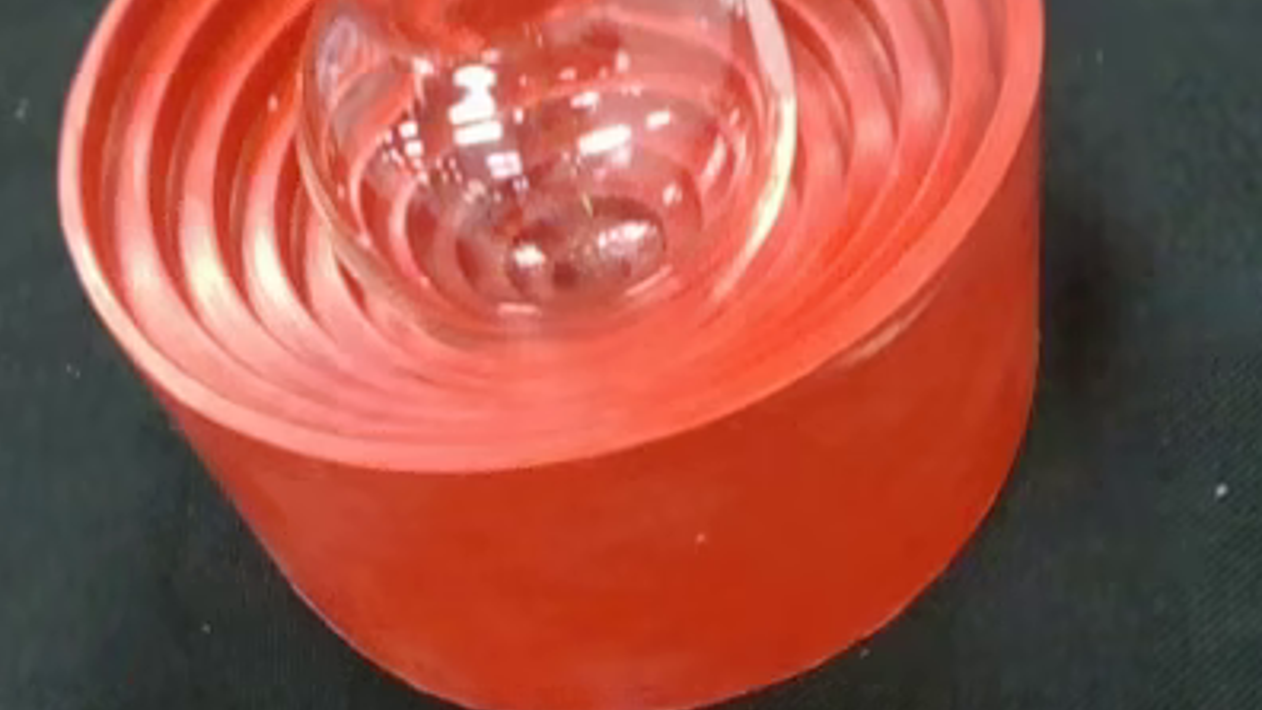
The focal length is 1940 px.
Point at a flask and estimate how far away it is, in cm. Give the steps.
Pixel: (543, 113)
Edges: (326, 6), (769, 6)
Apparent size = 769 - 326 = 443 px
Actual size: about 4.3 cm
Distance from the camera = focal length * actual size / apparent size = 1940 * 4.3 / 443 = 18.8 cm
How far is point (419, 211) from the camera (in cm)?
18.9
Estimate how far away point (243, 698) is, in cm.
20.9
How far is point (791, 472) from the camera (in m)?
0.170
